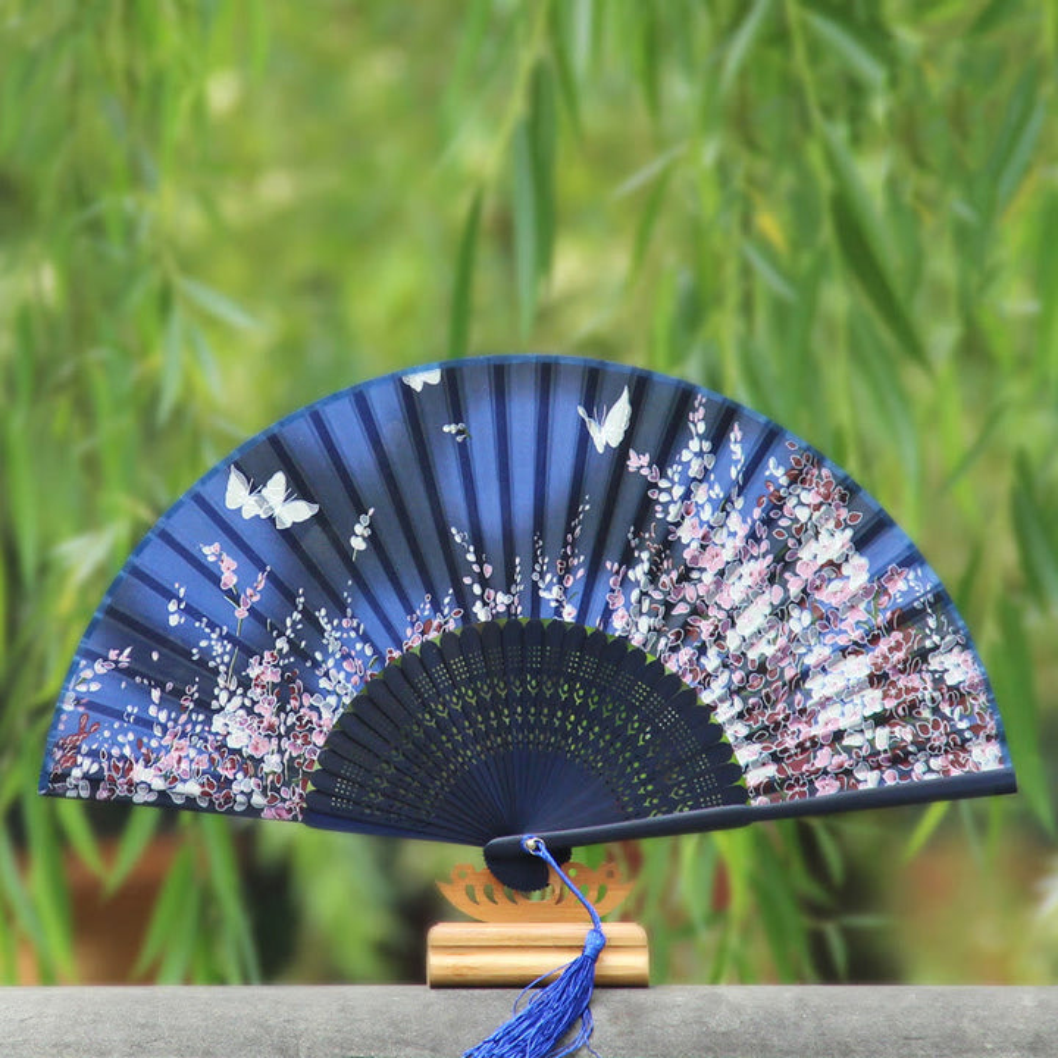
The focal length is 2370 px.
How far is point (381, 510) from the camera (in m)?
0.977
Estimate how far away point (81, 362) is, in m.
1.342
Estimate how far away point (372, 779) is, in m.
0.973
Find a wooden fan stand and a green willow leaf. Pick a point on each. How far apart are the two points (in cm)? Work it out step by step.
Wooden fan stand: pixel (532, 930), depth ≈ 97.2 cm
Green willow leaf: pixel (1020, 709), depth ≈ 124.7 cm
Difference in the image plane ≈ 26.7 cm
Depth difference = 124.7 - 97.2 = 27.5 cm
Straight-line distance = √(difference in the image plane² + depth difference²) = √(26.7² + 27.5²) = 38.3 cm
